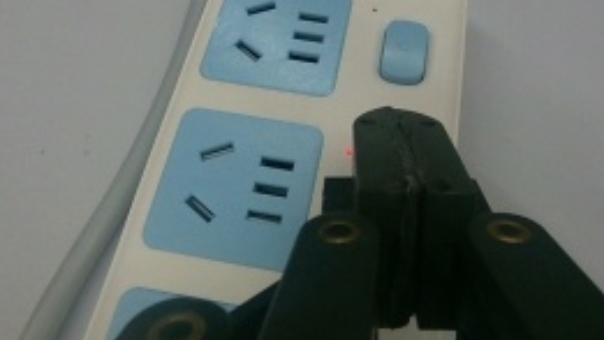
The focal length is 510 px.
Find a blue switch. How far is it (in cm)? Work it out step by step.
Location: (406, 38)
Edge pixels: (383, 50), (427, 55)
Apparent size = √((427 − 383)² + (55 − 50)²) = 44 px
Physical size ≈ 1.1 cm
Depth = focal length × physical size ÷ apparent size = 510 × 1.1 ÷ 44 = 12.8 cm
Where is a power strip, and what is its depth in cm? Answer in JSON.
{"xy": [329, 38], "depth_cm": 12.8}
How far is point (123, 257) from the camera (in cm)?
10.4
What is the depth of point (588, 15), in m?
0.17
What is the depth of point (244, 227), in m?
0.11
